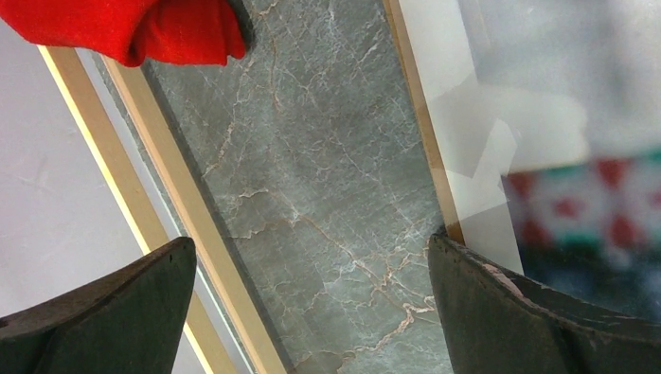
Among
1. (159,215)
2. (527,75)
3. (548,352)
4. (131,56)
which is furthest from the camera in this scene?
(159,215)

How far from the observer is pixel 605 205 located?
0.109 m

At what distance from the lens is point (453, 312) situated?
0.412ft

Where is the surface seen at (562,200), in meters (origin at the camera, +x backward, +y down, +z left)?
(-0.115, 0.004, -0.064)

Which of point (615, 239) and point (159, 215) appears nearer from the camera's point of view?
point (615, 239)

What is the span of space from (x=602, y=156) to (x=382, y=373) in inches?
5.71

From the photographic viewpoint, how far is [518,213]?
12.4 centimetres

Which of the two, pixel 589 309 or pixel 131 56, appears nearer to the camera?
pixel 589 309

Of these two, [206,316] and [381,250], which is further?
[206,316]

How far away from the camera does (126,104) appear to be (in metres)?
0.208

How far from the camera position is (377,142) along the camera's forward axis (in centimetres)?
15.0

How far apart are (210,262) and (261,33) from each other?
0.132 m

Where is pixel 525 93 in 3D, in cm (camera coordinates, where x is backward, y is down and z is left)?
(-11.0, -2.5, -5.1)

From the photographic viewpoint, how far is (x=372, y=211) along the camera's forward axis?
0.165m

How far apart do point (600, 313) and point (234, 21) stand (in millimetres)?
150

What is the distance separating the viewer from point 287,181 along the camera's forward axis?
0.622ft

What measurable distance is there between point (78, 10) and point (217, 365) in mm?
185

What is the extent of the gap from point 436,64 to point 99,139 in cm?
16.5

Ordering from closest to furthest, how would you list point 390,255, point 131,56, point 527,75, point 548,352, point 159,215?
point 548,352 < point 527,75 < point 131,56 < point 390,255 < point 159,215

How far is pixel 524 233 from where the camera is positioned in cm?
12.6

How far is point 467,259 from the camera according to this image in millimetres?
116

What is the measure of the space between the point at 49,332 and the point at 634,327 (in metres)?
0.098

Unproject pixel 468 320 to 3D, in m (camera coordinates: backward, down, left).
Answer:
(-0.113, 0.037, -0.038)
